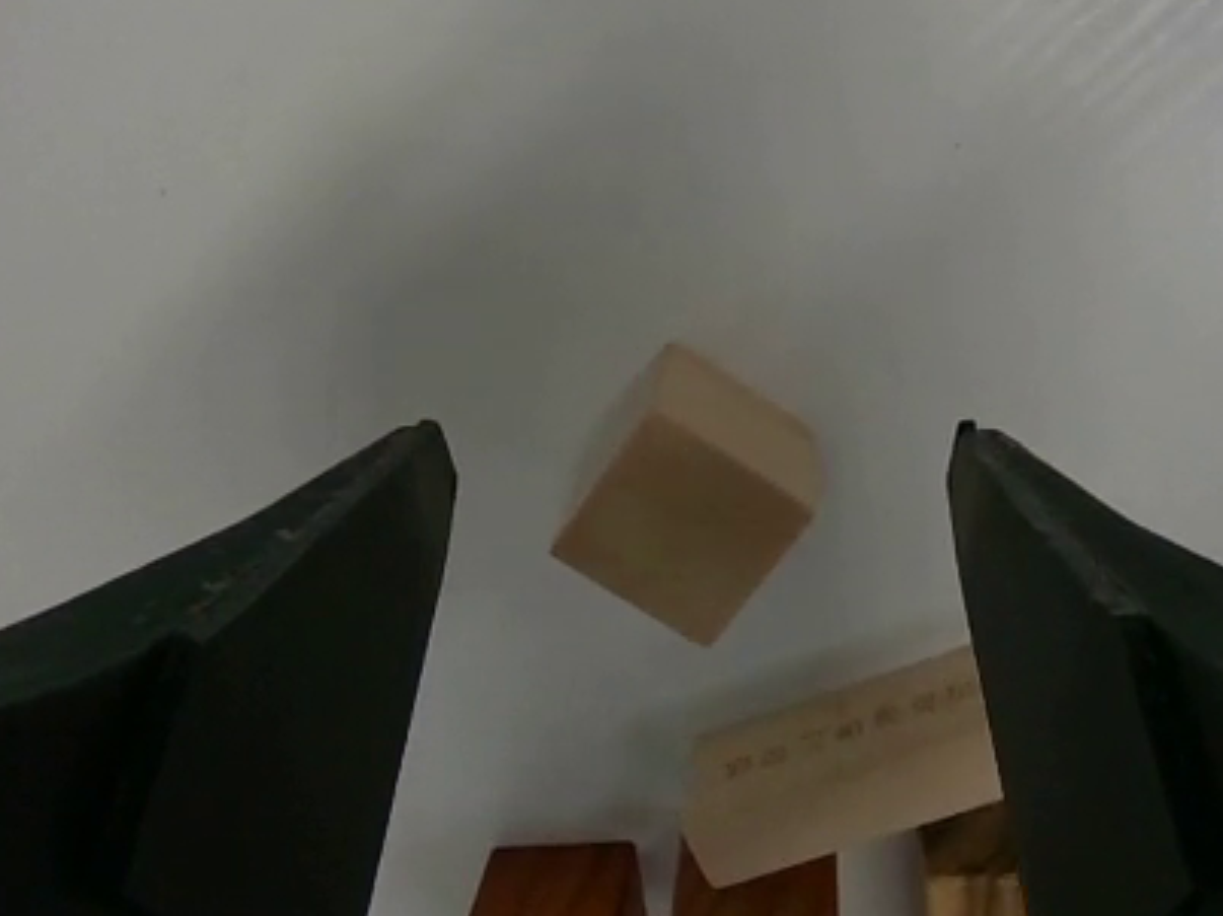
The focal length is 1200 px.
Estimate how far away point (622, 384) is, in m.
0.204
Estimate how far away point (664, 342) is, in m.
0.202
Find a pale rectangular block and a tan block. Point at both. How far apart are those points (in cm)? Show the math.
Pale rectangular block: at (889, 756), depth ≈ 20.1 cm
Tan block: at (707, 491), depth ≈ 17.9 cm
Gap across the image ≈ 5.7 cm
Depth gap = 20.1 − 17.9 = 2.2 cm
Total distance = √(gap across the image² + depth gap²) = √(5.7² + 2.2²) = 6.1 cm
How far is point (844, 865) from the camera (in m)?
0.234
